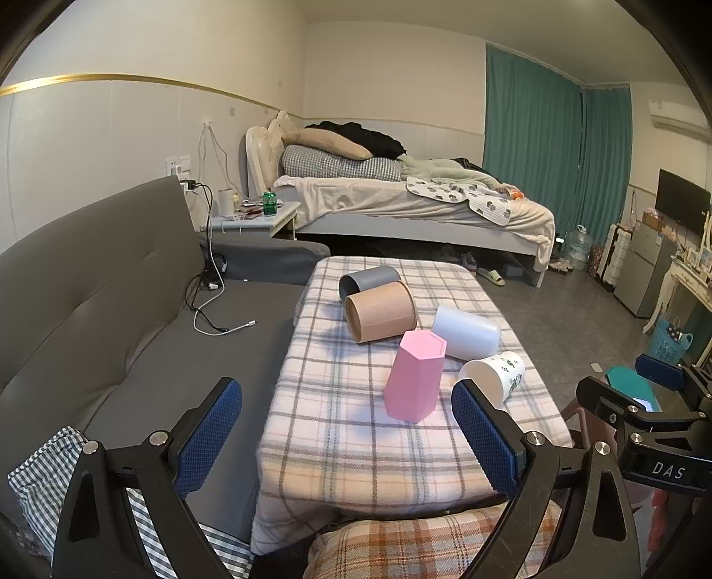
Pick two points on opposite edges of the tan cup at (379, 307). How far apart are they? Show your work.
Physical size ≈ 7.6 cm
Endpoints: (373, 288), (388, 336)
Size in pixels = √((388 − 373)² + (336 − 288)²) = 50 px
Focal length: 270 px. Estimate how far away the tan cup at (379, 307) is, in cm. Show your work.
Distance = focal length × physical size ÷ size in pixels = 270 × 7.6 ÷ 50 = 41.0 cm
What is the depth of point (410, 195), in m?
1.57
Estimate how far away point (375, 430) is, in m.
0.29
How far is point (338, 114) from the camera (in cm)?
257.8
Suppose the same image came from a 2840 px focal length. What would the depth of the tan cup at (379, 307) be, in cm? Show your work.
Distance = focal length × physical size ÷ size in pixels = 2840 × 7.6 ÷ 50 = 431.7 cm
